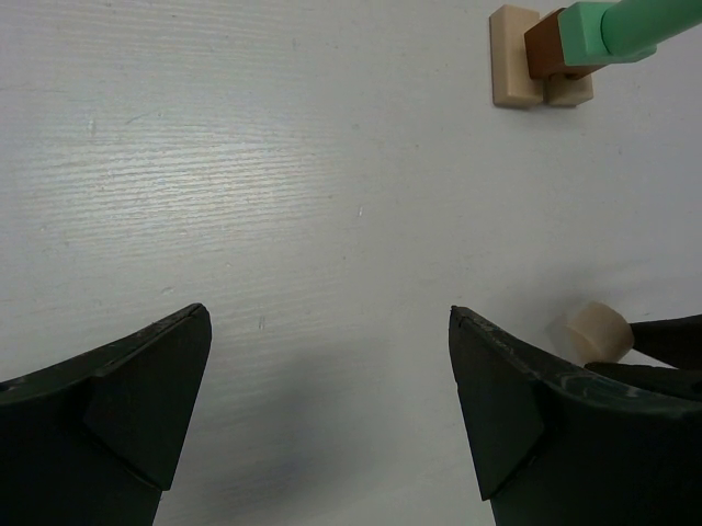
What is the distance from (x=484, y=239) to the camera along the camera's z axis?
0.278m

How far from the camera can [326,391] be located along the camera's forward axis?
0.779 ft

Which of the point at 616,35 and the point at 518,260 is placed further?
the point at 518,260

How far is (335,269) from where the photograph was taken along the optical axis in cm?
24.1

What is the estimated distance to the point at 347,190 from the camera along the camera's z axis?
0.800 ft

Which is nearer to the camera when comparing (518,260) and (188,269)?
(188,269)

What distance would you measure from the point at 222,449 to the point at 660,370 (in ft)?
0.762

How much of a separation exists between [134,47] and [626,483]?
0.243 m

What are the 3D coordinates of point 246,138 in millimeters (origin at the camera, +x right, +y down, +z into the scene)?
(-50, -67, 224)

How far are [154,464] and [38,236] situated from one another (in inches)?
5.37

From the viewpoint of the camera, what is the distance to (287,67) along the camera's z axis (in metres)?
0.232

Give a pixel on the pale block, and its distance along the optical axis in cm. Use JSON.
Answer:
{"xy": [592, 332], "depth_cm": 26.8}

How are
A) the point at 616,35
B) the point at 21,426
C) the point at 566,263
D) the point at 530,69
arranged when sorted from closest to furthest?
the point at 21,426
the point at 616,35
the point at 530,69
the point at 566,263

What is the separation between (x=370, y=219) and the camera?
9.80 inches

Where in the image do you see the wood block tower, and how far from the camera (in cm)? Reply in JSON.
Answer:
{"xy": [545, 49], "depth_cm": 25.9}

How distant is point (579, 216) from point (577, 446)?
285 millimetres

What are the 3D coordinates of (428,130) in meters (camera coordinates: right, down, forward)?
(0.053, -0.084, 0.264)

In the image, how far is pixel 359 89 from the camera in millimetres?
247

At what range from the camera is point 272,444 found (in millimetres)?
226
